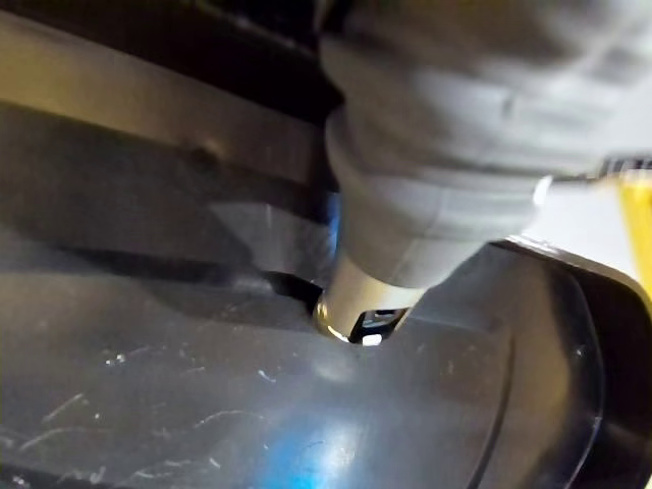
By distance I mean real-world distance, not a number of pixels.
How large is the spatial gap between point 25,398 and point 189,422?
0.07 m

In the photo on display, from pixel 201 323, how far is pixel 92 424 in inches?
2.53

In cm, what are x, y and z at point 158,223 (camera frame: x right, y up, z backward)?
(-7.8, 1.3, -13.6)

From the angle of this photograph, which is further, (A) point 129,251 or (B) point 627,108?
(A) point 129,251

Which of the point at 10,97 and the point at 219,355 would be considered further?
the point at 219,355

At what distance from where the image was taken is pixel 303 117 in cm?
14.7

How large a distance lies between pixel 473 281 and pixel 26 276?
228 millimetres

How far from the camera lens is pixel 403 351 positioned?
0.19 metres

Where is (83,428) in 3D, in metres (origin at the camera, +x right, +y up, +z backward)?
(-0.114, -0.079, -0.138)

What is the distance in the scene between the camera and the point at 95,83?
0.418ft

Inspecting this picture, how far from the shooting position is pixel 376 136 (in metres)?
0.08

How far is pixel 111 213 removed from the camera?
0.429ft

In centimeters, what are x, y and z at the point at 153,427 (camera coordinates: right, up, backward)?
(-8.8, -8.4, -15.0)

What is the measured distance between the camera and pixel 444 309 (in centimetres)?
19.8

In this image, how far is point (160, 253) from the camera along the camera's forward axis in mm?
136

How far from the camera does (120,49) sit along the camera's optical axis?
0.13 metres

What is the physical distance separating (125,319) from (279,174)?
0.09 m

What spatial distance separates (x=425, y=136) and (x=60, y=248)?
14.1 cm

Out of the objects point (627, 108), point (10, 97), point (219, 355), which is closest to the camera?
point (627, 108)

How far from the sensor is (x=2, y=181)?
110 mm

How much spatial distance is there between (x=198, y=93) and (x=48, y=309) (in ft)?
0.35

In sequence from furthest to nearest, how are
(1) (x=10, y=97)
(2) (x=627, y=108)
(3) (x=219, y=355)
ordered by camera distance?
1. (3) (x=219, y=355)
2. (1) (x=10, y=97)
3. (2) (x=627, y=108)

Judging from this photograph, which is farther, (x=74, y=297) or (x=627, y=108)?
(x=74, y=297)
